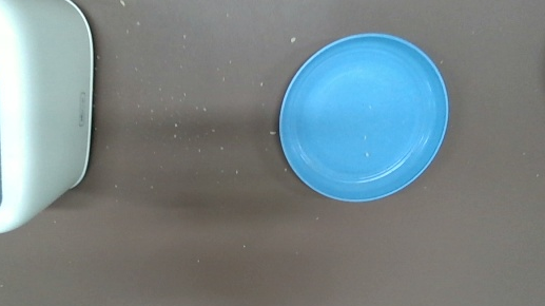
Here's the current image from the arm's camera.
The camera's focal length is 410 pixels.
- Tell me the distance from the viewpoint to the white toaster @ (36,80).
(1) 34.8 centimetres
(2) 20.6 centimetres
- 1
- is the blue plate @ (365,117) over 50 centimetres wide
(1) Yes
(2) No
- 2
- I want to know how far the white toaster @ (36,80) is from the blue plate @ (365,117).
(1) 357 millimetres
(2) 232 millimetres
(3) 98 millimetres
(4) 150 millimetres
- 1
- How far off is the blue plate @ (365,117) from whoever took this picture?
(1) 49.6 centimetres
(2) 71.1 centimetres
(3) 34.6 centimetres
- 1
